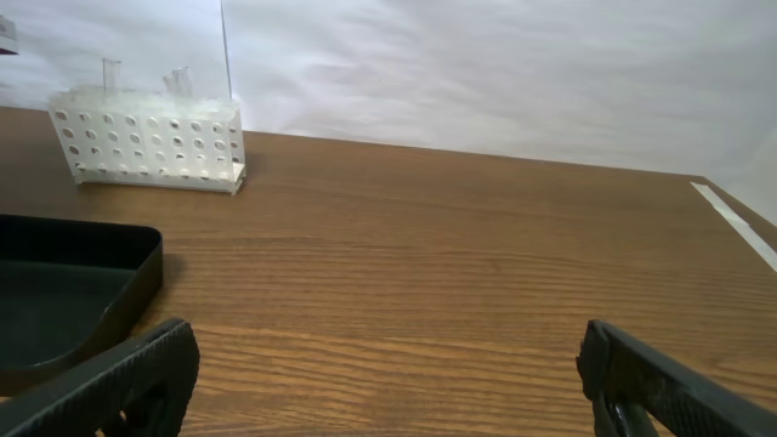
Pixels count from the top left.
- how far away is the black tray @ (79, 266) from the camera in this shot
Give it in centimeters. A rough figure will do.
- 34cm
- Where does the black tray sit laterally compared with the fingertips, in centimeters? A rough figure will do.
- left: 27cm
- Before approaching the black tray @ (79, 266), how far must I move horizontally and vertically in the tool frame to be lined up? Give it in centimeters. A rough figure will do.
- left: 27cm, then down: 12cm
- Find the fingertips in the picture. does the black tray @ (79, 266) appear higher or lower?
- higher
